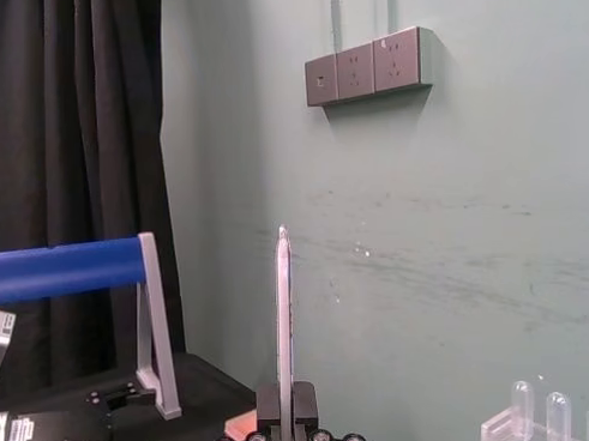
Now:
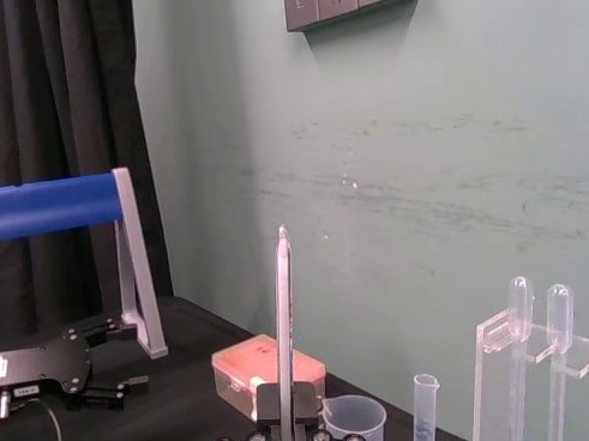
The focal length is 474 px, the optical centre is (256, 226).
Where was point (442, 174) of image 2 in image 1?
[452, 250]
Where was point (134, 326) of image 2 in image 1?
[154, 391]
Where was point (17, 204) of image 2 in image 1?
[48, 265]
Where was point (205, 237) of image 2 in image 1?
[218, 291]
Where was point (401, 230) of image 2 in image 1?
[411, 301]
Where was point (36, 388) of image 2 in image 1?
out of view
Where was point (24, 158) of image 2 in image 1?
[51, 210]
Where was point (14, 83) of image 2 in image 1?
[48, 139]
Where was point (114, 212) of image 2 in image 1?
[138, 275]
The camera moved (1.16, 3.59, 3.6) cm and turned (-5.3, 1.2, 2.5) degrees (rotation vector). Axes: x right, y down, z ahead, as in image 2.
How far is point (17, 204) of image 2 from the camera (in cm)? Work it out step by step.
In image 1: (48, 265)
Lens distortion: small
With the camera's turn undone = (48, 265) rotated by (5.3, -1.2, -2.5) degrees = (38, 231)
Disparity in y = 231 - 204 = 27 px
Pixels from centre = 231 - 226 = 5 px
Depth = (focal length * move down - pixels from centre * move ahead) / disparity = (474 * 3.59 - 5 * 3.6) / 27 = (1701.66 - 18) / 27 = 1683.66 / 27 = 62.4 cm
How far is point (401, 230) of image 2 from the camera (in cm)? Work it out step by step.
In image 1: (411, 301)
Lens distortion: small
With the camera's turn undone = (411, 301) rotated by (5.3, -1.2, -2.5) degrees = (401, 250)
Disparity in y = 250 - 230 = 20 px
Pixels from centre = 250 - 226 = 24 px
Depth = (focal length * move down - pixels from centre * move ahead) / disparity = (474 * 3.59 - 24 * 3.6) / 20 = (1701.66 - 86.4) / 20 = 1615.26 / 20 = 80.8 cm
